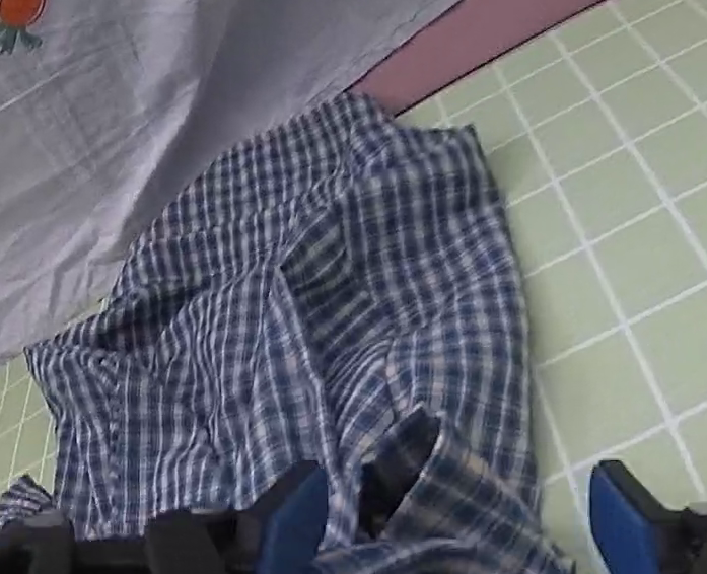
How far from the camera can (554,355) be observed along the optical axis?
0.275 meters

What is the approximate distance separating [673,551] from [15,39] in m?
0.448

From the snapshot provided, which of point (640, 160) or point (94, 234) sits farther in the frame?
point (94, 234)

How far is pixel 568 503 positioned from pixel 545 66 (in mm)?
259

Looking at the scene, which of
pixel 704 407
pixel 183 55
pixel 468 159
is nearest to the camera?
pixel 704 407

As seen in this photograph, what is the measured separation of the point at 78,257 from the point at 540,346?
0.358 m

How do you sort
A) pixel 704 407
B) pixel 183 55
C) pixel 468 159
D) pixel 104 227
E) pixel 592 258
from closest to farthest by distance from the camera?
1. pixel 704 407
2. pixel 592 258
3. pixel 468 159
4. pixel 183 55
5. pixel 104 227

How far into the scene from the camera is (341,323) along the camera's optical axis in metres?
0.316

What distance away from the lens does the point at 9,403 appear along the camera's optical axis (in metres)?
0.519

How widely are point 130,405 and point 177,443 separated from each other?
3.1 cm

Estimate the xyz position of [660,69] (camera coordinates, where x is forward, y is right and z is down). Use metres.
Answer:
(0.343, 0.151, -0.110)

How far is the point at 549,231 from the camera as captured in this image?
0.317m

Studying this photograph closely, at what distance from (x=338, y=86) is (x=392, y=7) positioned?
5.8 centimetres

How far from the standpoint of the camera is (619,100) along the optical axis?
1.136ft

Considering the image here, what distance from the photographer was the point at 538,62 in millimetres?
405

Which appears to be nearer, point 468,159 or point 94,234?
point 468,159

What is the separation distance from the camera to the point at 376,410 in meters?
0.261

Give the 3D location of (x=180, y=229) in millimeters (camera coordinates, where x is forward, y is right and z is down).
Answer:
(442, -104, -34)

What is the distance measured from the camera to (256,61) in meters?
0.440

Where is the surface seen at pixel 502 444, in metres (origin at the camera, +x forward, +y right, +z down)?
(0.244, 0.049, 0.053)

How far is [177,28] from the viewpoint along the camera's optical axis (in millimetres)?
413

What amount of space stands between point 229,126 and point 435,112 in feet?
0.426

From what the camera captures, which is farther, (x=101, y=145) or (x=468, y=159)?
(x=101, y=145)
